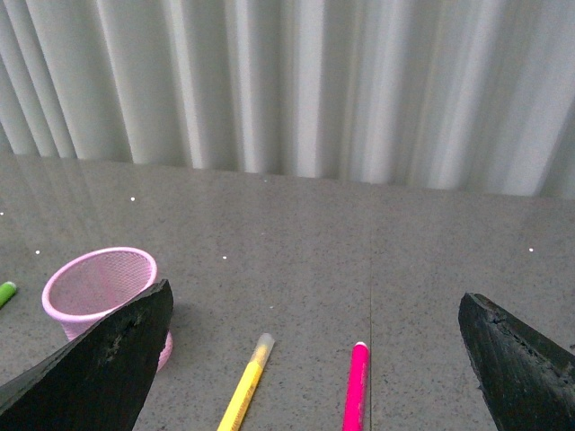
1. To get the pink cup closer to the gripper, should someone slide it right or left in the camera image?
Right.
2. Should a stitched panorama frame go on the left or right edge to reveal more space on the side of the gripper opposite the pink cup?
Right.
